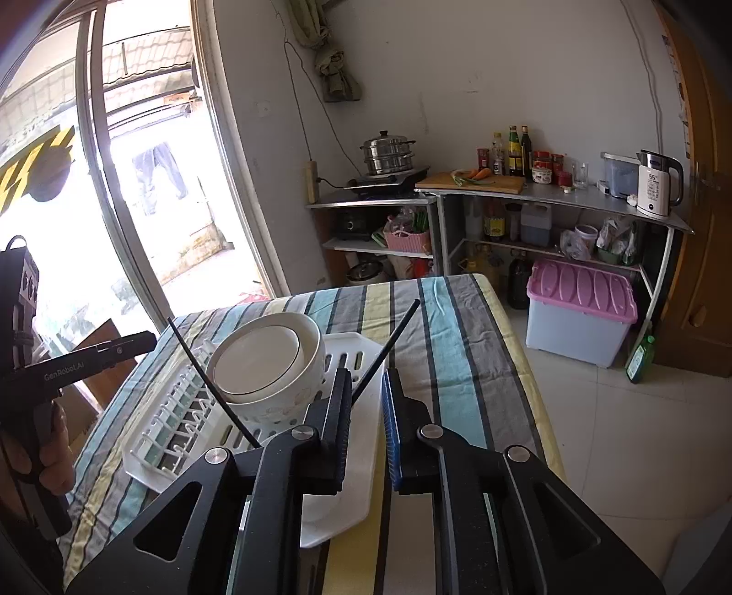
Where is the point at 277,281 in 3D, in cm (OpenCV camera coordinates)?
(-48.5, -14.7, 154.2)

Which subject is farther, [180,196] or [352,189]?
[180,196]

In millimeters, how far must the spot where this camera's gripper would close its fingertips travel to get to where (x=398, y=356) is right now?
256

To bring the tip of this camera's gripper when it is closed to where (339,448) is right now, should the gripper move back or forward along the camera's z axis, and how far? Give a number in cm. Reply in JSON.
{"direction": "back", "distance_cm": 5.2}

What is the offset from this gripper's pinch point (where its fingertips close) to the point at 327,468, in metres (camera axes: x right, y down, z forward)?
(-0.011, 0.008, -0.060)

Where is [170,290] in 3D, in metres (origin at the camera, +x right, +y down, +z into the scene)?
(-2.170, -0.185, 2.635)

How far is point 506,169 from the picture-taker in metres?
1.16

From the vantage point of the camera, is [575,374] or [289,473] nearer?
[289,473]

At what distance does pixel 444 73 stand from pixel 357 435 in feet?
5.33

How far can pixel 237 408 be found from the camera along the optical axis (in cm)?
25.6

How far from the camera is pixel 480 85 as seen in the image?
39.23 inches

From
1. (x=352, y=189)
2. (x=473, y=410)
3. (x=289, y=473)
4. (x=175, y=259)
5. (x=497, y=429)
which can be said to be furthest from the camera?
(x=175, y=259)

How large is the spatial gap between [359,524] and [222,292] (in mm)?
2643

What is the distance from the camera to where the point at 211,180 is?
2.58m

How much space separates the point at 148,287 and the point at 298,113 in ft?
3.82

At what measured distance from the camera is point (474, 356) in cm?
34.6

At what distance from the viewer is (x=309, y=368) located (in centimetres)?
28.1

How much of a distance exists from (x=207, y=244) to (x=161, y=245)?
76.3cm

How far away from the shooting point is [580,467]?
2.145 ft

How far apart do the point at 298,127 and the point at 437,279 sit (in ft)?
4.19

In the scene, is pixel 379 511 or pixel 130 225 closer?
pixel 379 511

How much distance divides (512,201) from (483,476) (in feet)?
4.81

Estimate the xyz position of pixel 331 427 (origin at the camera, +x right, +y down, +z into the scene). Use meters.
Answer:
(-0.011, 0.039, 0.086)

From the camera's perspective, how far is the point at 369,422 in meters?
0.28

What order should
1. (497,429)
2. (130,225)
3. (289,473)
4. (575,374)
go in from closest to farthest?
(289,473)
(497,429)
(130,225)
(575,374)

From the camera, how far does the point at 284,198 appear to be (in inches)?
53.26

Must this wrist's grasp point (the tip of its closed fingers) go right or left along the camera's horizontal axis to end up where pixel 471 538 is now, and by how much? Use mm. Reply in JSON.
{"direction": "right", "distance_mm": 21}
